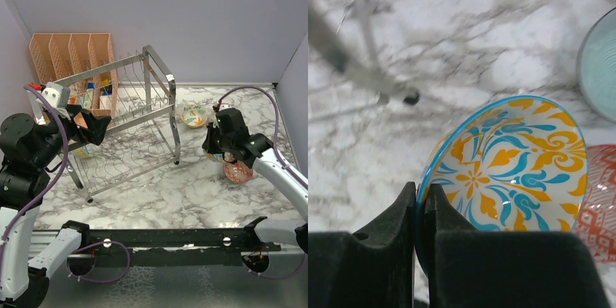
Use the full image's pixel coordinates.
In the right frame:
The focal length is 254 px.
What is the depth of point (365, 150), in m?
0.35
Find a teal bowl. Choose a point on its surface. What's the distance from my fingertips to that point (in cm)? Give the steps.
Where the fingertips would meet: pixel (423, 186), depth ≈ 14.9 cm
Teal bowl: pixel (613, 71), depth ≈ 25.3 cm
Forward = object depth - fingertip depth = 25.3 - 14.9 = 10.4 cm
Right of the fingertips ≈ 18.8 cm
Down from the fingertips ≈ -10.3 cm
Distance = sqrt(forward^2 + right^2 + down^2) = sqrt(10.4^2 + 18.8^2 + (-10.3)^2) = 23.8 cm
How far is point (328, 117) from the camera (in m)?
0.35
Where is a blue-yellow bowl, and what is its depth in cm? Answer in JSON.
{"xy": [517, 161], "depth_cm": 18.4}
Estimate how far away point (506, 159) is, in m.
0.18
